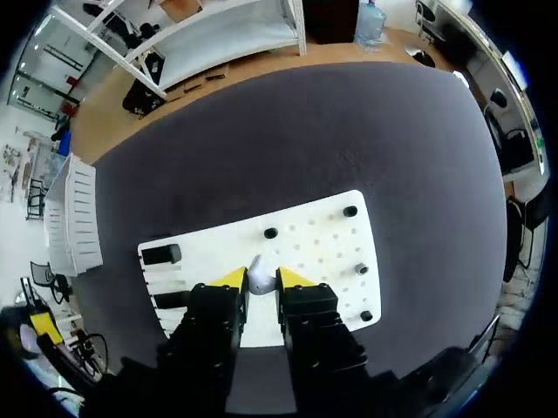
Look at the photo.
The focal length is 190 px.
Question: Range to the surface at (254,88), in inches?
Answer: approx. 8.3 inches

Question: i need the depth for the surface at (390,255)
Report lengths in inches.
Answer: approx. 6.5 inches

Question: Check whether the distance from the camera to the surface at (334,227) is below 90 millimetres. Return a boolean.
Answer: false

